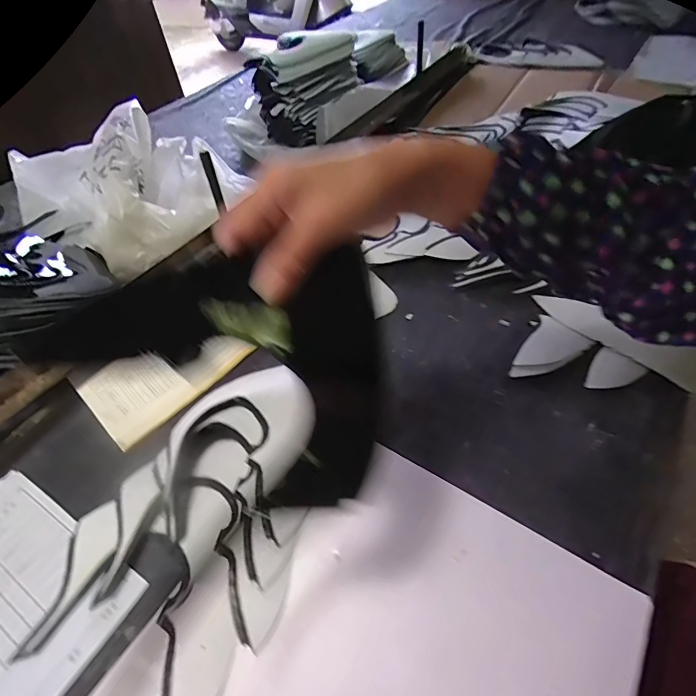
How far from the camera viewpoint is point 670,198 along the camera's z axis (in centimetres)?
26.9

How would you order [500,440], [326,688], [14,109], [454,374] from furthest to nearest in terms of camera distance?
[14,109] → [454,374] → [500,440] → [326,688]

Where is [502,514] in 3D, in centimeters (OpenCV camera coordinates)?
(13.5, 14.6, 35.7)

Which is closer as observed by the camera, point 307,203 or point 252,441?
point 307,203

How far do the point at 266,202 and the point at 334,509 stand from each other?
190mm

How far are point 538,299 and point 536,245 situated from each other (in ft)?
0.81

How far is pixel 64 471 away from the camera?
0.42 m

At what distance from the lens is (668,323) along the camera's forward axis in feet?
0.97

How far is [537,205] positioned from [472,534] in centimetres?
26.7

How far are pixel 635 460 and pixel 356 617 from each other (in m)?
0.29

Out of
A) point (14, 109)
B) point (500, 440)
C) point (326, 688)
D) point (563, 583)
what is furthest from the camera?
point (14, 109)

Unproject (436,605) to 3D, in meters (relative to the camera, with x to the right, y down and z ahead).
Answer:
(0.070, 0.202, 0.320)

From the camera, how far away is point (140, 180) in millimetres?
595

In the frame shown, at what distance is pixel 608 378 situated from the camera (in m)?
0.44

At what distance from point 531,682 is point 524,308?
1.208 ft

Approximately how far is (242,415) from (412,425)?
0.566 ft

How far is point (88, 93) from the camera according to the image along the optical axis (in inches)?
72.36

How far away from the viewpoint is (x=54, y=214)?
68.4cm

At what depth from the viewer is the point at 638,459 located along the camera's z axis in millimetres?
383

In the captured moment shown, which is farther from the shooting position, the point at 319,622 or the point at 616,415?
the point at 616,415

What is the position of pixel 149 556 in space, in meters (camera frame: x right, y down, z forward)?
(-0.176, 0.185, 0.363)

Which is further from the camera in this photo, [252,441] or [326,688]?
[252,441]

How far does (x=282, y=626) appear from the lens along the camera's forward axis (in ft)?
1.04
